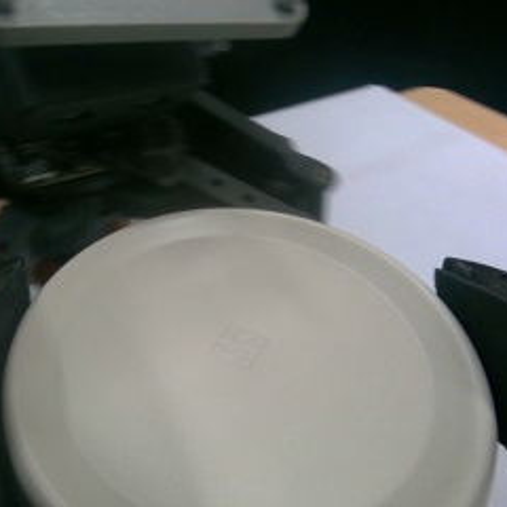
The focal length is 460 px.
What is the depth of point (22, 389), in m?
0.069
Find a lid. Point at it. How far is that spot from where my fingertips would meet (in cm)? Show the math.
Where the fingertips would meet: at (225, 279), depth ≈ 11.2 cm
Lid: at (243, 370), depth ≈ 7.3 cm
Forward = object depth - fingertip depth = 7.3 - 11.2 = -3.9 cm
Right of the fingertips ≈ 0.0 cm
Down from the fingertips ≈ 1.2 cm
Total distance = sqrt(forward^2 + right^2 + down^2) = sqrt((-3.9)^2 + 0.0^2 + 1.2^2) = 4.1 cm
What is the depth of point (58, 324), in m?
0.077
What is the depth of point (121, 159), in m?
0.118
